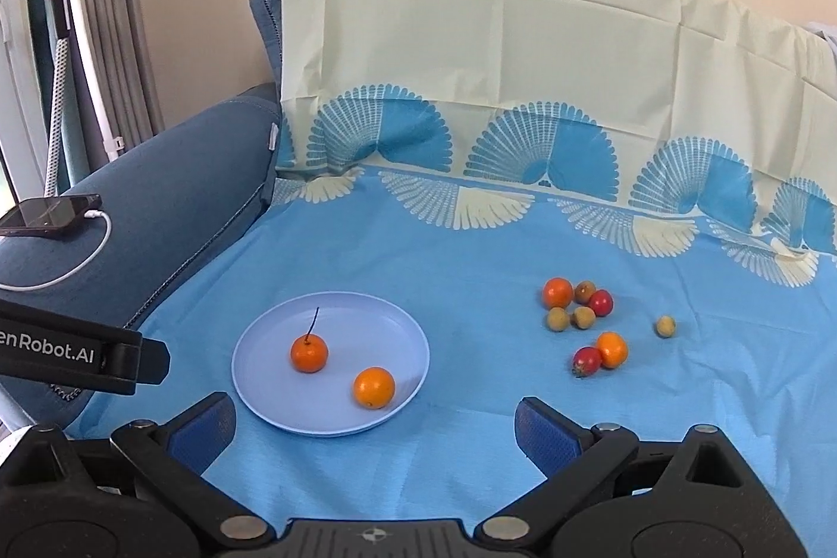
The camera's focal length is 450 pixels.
**Question:** distance the round orange fruit at pixel (375, 385) and the brownish-yellow fruit at pixel (583, 291)
Use inches.
**Answer:** 10.9

**Question:** Does the round orange fruit at pixel (375, 385) have a width larger than 2.2 in? Yes or no?
**Answer:** No

